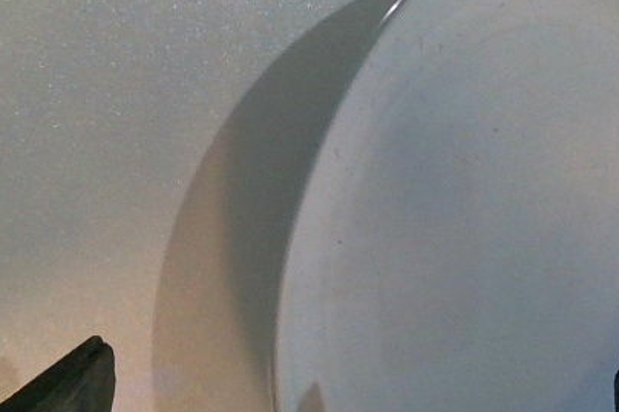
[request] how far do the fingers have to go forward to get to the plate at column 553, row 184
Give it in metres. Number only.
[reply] 0.083
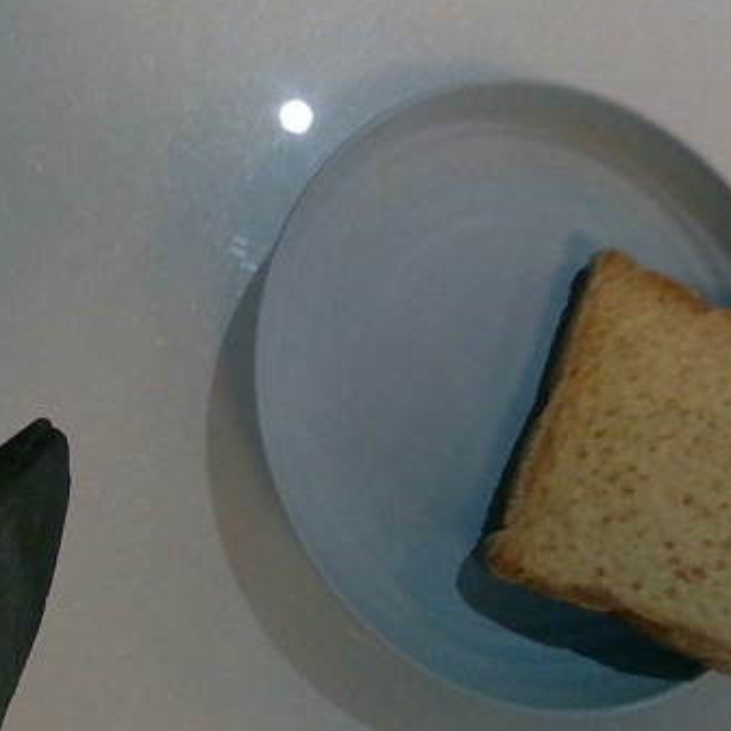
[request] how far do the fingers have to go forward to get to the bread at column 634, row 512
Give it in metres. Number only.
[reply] 0.112
